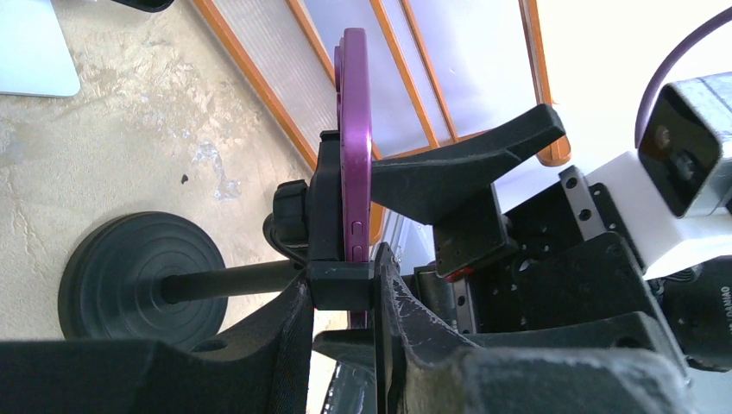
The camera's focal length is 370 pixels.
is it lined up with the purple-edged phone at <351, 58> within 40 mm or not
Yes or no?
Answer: No.
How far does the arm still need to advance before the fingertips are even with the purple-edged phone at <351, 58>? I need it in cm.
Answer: About 2.9 cm.
